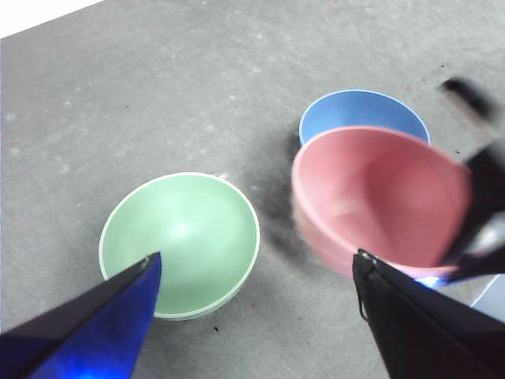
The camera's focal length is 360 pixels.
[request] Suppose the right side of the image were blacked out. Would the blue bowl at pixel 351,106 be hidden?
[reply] Yes
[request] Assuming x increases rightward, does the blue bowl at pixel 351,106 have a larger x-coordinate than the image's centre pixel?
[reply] Yes
